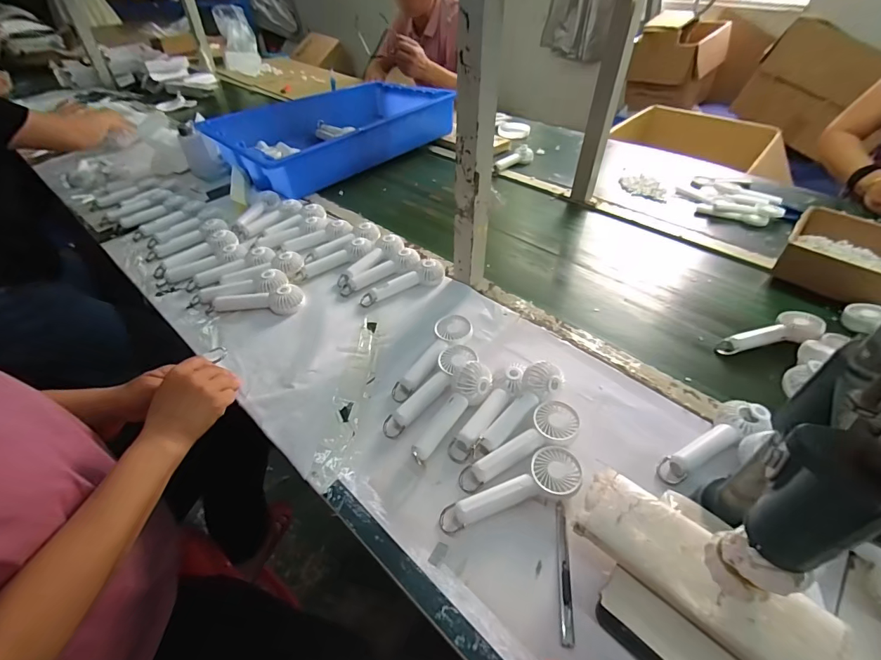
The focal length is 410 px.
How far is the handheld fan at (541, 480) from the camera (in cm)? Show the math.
Opposite edges: (441, 513), (581, 467)
Real size across the line of sight ~ 16.3 cm
Size in the image = sqrt((581 - 441)**2 + (513 - 467)**2) = 147 px
Distance = focal length * real size / size in the image = 410 * 16.3 / 147 = 45.5 cm
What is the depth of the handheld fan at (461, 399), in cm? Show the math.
Opposite edges: (483, 365), (422, 464)
Real size across the line of sight ~ 14.9 cm
Size in the image = sqrt((483 - 422)**2 + (464 - 365)**2) = 116 px
Distance = focal length * real size / size in the image = 410 * 14.9 / 116 = 52.7 cm
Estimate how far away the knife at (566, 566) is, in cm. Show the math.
Opposite edges: (558, 501), (568, 648)
Real size across the line of sight ~ 15.0 cm
Size in the image = sqrt((568 - 558)**2 + (648 - 501)**2) = 147 px
Distance = focal length * real size / size in the image = 410 * 15.0 / 147 = 41.8 cm
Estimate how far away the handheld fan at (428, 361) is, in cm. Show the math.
Opposite edges: (392, 395), (470, 321)
Real size across the line of sight ~ 15.8 cm
Size in the image = sqrt((470 - 392)**2 + (395 - 321)**2) = 108 px
Distance = focal length * real size / size in the image = 410 * 15.8 / 108 = 60.0 cm
